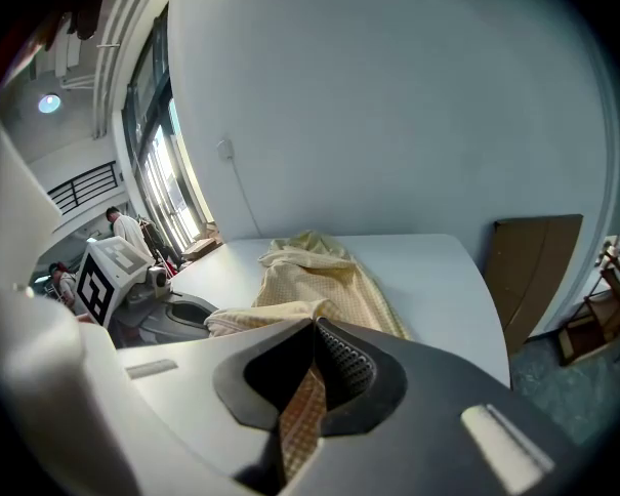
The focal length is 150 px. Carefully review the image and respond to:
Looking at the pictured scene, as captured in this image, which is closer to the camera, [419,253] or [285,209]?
[419,253]

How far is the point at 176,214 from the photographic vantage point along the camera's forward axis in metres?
1.93

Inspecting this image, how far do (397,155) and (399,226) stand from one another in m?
0.25

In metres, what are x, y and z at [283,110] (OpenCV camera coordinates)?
(-0.106, -0.527, 0.469)

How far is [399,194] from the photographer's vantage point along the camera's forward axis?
0.47 meters

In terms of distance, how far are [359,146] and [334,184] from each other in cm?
16.3

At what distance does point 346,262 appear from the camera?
0.29 metres

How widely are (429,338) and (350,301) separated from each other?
0.432 feet

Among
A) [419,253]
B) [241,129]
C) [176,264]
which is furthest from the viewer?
[176,264]

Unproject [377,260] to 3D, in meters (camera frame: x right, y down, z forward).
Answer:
(0.157, 0.030, 0.341)

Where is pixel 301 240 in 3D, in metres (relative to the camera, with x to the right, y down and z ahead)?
(-0.029, -0.027, 0.538)

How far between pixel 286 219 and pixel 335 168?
12.82 inches

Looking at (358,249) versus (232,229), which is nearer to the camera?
(358,249)

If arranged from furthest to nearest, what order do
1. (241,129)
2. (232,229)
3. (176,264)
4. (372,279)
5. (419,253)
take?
1. (176,264)
2. (232,229)
3. (241,129)
4. (419,253)
5. (372,279)

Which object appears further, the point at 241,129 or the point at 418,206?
the point at 241,129

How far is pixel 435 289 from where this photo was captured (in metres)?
0.21

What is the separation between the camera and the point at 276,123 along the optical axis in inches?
19.92

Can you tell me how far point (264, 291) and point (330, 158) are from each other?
1.595 feet

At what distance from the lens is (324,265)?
0.32 meters

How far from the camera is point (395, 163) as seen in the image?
42.9 cm

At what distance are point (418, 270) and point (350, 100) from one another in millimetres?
545

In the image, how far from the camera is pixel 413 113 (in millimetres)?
325

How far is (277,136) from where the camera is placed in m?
0.54
